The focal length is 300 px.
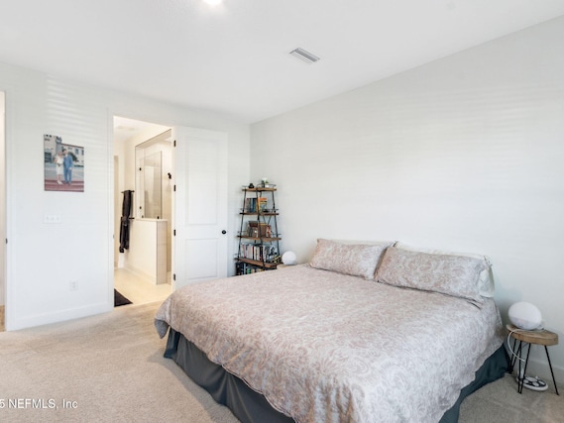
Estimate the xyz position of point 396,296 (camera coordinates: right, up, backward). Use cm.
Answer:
(85, -63, -223)

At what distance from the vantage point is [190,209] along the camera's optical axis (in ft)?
13.6

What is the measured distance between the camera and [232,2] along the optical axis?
6.57 ft

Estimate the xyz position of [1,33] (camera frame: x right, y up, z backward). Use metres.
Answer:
(-2.19, 1.39, -2.39)

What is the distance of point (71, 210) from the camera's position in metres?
3.30

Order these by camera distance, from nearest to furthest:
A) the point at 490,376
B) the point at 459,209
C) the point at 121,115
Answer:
the point at 490,376
the point at 459,209
the point at 121,115

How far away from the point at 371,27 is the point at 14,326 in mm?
4186

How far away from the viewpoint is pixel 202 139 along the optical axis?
4.20m

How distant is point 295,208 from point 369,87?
1.75 meters

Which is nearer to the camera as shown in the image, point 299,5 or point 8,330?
point 299,5

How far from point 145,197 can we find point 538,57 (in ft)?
18.2

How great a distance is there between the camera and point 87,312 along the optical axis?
342 centimetres

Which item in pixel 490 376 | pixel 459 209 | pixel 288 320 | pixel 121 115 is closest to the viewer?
pixel 288 320

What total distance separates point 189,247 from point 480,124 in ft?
11.6

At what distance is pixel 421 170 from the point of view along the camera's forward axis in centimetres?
287

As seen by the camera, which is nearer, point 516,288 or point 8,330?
point 516,288

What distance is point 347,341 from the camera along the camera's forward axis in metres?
1.47

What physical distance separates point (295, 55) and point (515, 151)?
1.95 m

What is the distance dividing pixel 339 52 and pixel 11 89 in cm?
310

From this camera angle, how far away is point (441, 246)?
8.90 ft

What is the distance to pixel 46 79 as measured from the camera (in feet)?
10.2

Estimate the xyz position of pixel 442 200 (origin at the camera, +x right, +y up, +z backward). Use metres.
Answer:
(1.45, 0.10, -2.72)
